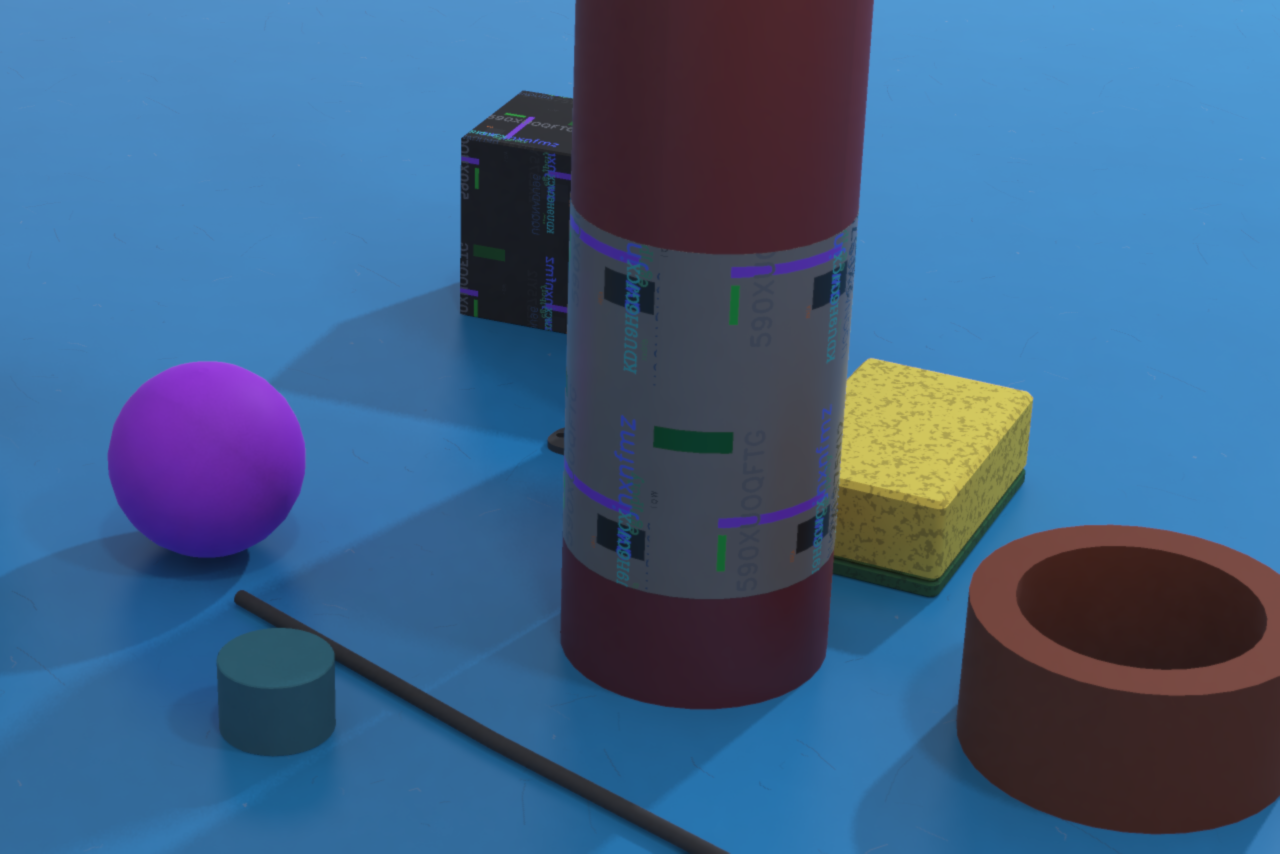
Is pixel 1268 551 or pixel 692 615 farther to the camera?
pixel 1268 551

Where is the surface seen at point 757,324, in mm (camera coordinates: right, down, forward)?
(35, -30, 824)

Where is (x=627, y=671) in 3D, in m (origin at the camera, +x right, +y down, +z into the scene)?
(-0.004, 0.077, 0.881)

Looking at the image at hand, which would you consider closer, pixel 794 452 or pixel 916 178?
pixel 794 452

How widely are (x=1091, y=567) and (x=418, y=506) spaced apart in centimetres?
24.8

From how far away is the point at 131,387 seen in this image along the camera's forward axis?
1077mm

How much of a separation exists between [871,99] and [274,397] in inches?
21.50

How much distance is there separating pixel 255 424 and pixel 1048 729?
0.930 feet

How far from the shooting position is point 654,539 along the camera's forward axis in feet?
2.809

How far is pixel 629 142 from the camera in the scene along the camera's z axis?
80.7 cm

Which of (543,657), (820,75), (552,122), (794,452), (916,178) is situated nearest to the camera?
(820,75)

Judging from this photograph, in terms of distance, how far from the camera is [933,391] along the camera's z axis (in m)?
1.012

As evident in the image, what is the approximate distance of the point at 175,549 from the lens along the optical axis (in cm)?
94.1

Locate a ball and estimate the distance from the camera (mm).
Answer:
[206, 459], 918 mm

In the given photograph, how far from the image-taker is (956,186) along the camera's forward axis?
130.1cm

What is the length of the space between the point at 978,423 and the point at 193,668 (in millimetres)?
291

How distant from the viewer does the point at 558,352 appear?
1.119 metres

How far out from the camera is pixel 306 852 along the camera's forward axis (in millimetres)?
803
